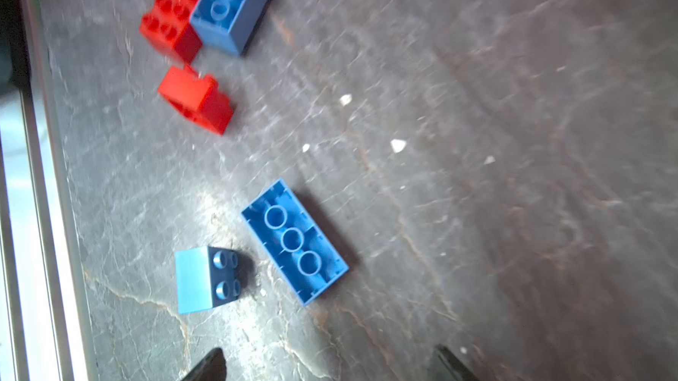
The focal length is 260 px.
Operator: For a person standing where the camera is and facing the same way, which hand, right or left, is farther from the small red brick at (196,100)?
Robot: right
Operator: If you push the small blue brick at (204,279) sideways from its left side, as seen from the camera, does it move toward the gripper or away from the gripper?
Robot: toward the gripper
